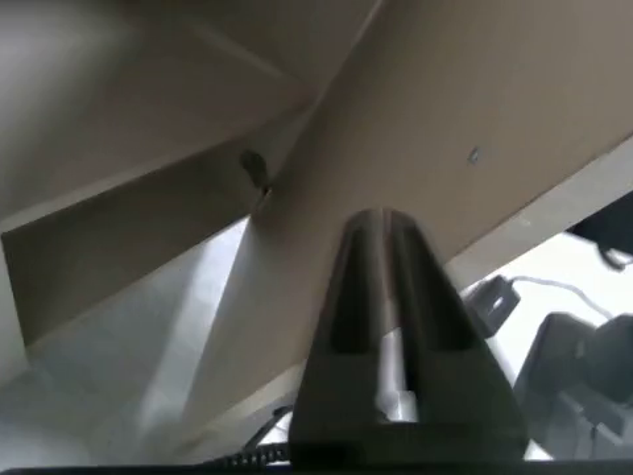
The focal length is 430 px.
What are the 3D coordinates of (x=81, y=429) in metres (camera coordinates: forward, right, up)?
(0.609, -0.323, -0.265)

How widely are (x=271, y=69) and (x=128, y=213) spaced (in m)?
0.29

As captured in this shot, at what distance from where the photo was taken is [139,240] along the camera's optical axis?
2.061ft

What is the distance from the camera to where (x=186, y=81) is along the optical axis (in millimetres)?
462

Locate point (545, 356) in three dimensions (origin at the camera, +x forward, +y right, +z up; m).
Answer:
(0.452, 0.254, -0.132)

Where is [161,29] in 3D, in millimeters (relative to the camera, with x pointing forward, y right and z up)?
(490, -171, 231)

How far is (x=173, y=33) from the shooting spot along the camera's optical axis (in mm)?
496

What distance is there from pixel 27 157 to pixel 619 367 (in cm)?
57.7

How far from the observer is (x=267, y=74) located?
53.7cm

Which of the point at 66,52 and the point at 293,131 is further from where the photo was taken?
the point at 293,131

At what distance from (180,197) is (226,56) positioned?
257mm

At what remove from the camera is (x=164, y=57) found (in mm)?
467

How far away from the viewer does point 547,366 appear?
0.45 m

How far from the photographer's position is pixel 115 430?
0.63 meters

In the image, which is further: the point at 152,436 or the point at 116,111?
the point at 152,436

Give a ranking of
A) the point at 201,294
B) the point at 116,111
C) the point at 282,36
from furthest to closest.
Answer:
the point at 201,294, the point at 282,36, the point at 116,111

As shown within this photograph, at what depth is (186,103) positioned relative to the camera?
1.456 feet

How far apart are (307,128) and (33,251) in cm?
38.0

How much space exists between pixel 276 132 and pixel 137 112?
0.23 metres

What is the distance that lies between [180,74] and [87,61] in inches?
3.35

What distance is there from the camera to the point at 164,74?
454 mm

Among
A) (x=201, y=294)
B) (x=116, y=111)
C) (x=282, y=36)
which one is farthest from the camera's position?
(x=201, y=294)

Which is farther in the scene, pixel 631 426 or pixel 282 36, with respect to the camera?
pixel 282 36
